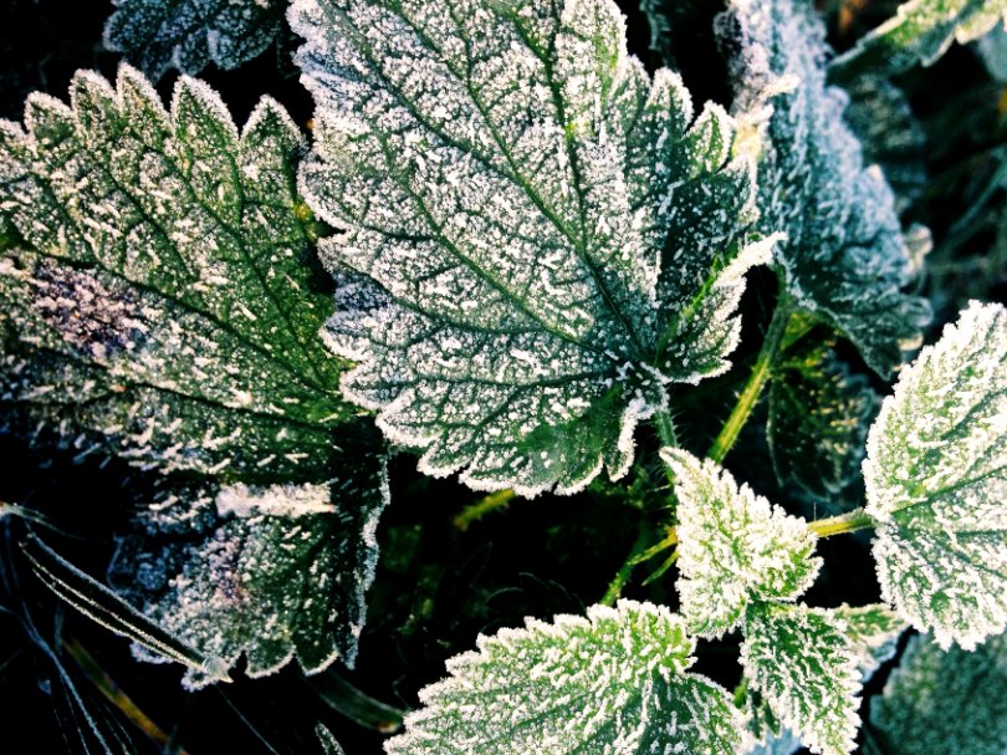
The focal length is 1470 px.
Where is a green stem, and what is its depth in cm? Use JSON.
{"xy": [760, 375], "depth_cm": 16.6}
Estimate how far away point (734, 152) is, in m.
0.154
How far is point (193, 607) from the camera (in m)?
0.152
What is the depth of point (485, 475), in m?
0.147
